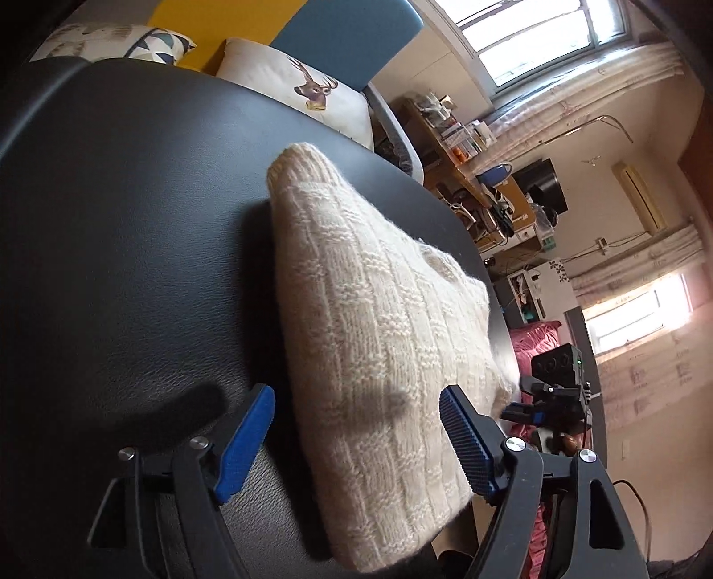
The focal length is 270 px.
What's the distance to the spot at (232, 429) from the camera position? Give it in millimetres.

about 79mm

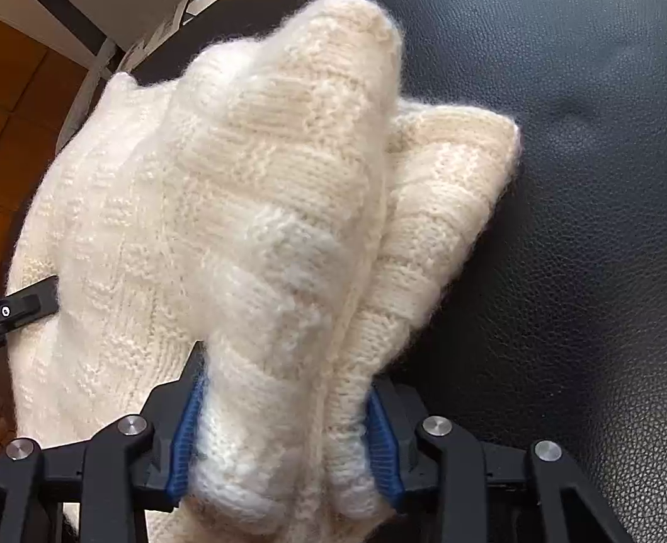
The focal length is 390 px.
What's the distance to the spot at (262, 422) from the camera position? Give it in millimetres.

about 87mm

